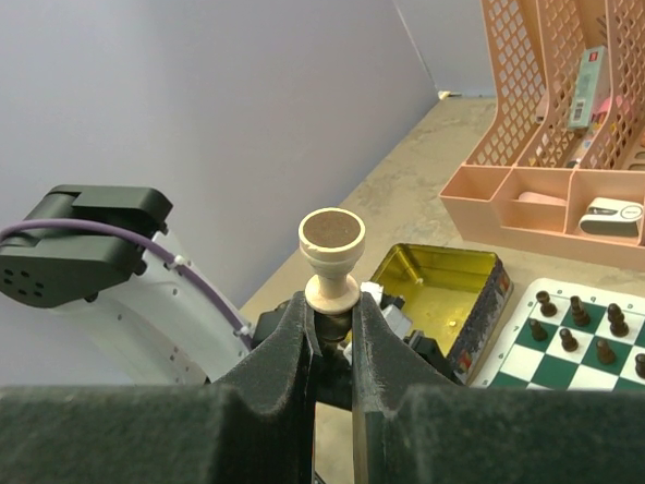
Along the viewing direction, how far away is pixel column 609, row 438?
Around 3.1 cm
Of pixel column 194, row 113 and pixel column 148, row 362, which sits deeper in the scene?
Pixel column 194, row 113
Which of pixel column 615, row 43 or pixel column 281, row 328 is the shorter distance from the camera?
Pixel column 281, row 328
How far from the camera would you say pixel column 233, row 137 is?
Around 83.6 cm
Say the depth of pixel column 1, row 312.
Around 70.3 cm
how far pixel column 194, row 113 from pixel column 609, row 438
Around 82.4 cm
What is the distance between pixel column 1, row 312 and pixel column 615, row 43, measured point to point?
Around 89.7 cm
